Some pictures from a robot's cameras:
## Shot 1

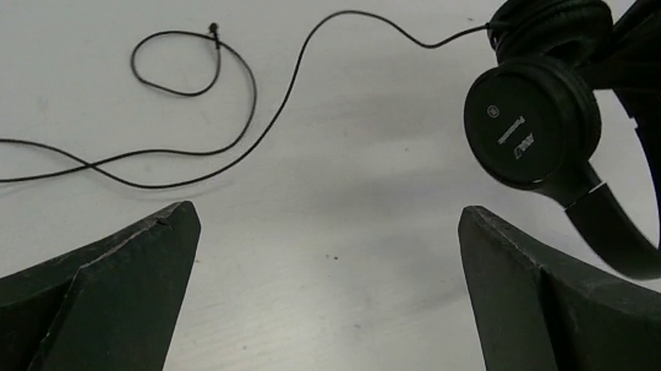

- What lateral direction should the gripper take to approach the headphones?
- Right.
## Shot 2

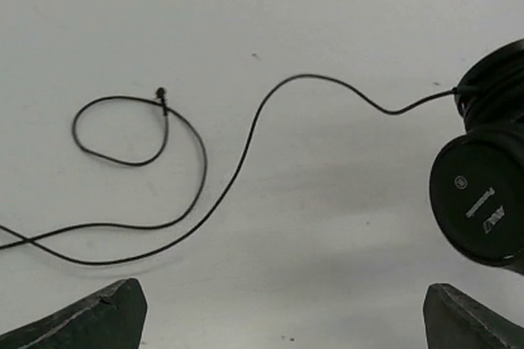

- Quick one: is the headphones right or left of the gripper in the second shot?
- Right.
